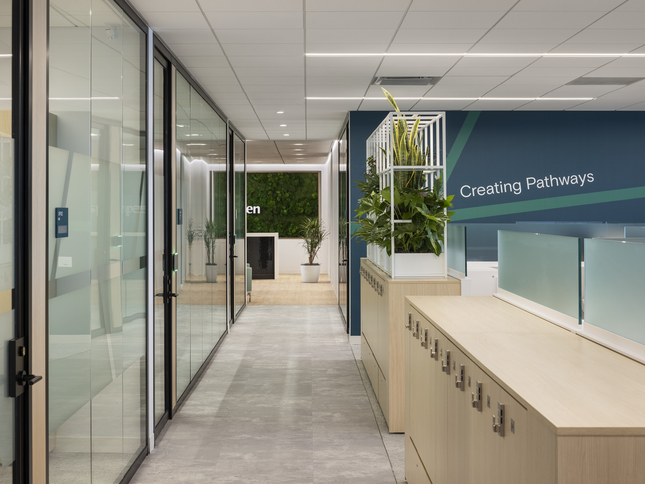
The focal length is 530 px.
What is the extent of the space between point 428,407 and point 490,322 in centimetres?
51

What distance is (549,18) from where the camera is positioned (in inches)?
134

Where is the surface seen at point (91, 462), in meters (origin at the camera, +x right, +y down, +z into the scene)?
(-1.08, 1.04, 2.48)

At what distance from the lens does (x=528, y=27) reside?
358 centimetres

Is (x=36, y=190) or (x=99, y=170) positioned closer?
(x=36, y=190)

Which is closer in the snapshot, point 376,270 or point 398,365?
point 398,365

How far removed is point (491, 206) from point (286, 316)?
3464mm

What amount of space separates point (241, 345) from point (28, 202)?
4667 mm

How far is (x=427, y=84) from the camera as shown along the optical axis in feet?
16.7

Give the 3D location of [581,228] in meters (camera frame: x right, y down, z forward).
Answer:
(3.15, -0.17, 6.54)

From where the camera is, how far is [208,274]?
5.50 meters

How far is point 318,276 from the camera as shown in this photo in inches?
499

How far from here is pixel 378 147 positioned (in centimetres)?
469

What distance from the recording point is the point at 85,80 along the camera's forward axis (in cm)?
241

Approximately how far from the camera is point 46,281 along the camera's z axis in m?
2.01

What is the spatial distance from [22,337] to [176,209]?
2.29 metres

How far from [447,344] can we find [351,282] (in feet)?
14.7

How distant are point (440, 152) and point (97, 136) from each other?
4.66 m

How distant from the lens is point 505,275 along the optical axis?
9.54 ft

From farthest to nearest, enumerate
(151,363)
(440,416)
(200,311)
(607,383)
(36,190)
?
(200,311), (151,363), (440,416), (36,190), (607,383)

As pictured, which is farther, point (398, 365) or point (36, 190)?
point (398, 365)

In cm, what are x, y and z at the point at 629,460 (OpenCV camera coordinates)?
(67, 48, 119)

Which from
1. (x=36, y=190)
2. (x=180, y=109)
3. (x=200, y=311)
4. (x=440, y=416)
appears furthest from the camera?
(x=200, y=311)
